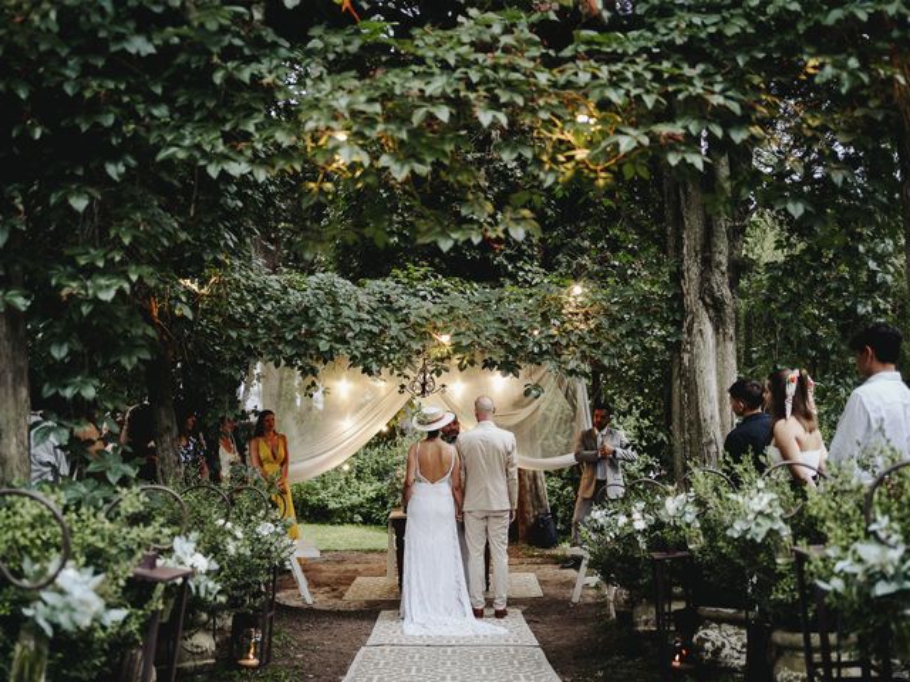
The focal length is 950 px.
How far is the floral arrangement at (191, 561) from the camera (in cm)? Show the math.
Edge pixels: (162, 554), (216, 597)
Actual span ≈ 31.3 cm
Apparent span = √((216 − 162)² + (597 − 554)²) = 69 px
Distance from the camera = focal length × actual span ÷ apparent span = 950 × 31.3 ÷ 69 = 430.9 cm
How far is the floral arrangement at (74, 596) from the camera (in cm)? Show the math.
Edge pixels: (44, 633), (104, 576)
Actual span ≈ 27.4 cm
Apparent span = √((104 − 44)² + (633 − 576)²) = 83 px
Distance from the camera = focal length × actual span ÷ apparent span = 950 × 27.4 ÷ 83 = 313.6 cm
